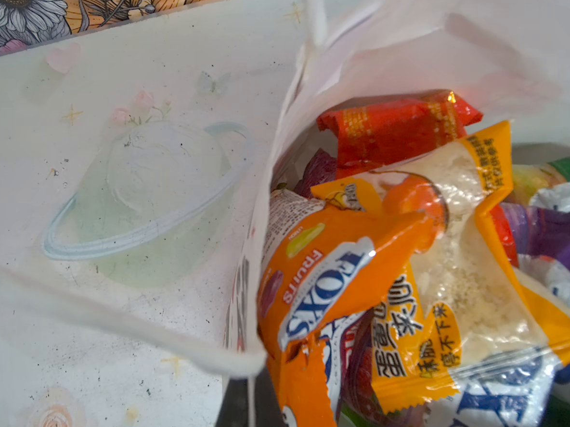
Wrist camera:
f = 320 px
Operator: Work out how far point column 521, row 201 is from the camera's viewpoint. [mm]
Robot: 172mm.
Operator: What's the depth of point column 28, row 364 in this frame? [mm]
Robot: 327mm.
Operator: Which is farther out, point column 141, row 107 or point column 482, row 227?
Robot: Point column 141, row 107.
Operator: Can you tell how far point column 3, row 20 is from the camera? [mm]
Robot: 417mm.
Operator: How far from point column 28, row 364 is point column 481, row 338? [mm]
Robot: 415mm.
